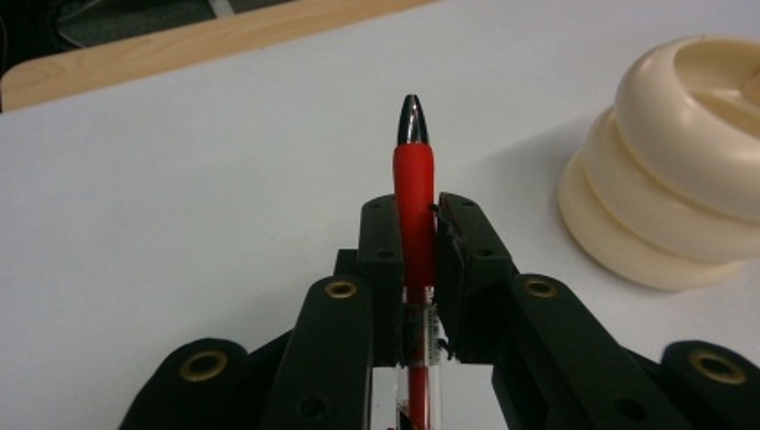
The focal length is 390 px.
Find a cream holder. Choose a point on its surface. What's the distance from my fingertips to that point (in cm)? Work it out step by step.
Where the fingertips would meet: pixel (413, 241), depth ≈ 11.4 cm
Cream holder: pixel (660, 180), depth ≈ 17.1 cm
Forward = object depth - fingertip depth = 17.1 - 11.4 = 5.7 cm
Right of the fingertips ≈ 11.4 cm
Down from the fingertips ≈ -2.3 cm
Straight-line distance = sqrt(forward^2 + right^2 + down^2) = sqrt(5.7^2 + 11.4^2 + (-2.3)^2) = 13.0 cm
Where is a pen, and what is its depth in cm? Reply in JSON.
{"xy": [413, 154], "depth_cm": 10.0}
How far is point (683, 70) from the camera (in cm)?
19.5
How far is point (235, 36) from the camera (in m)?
0.373
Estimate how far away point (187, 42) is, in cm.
36.4
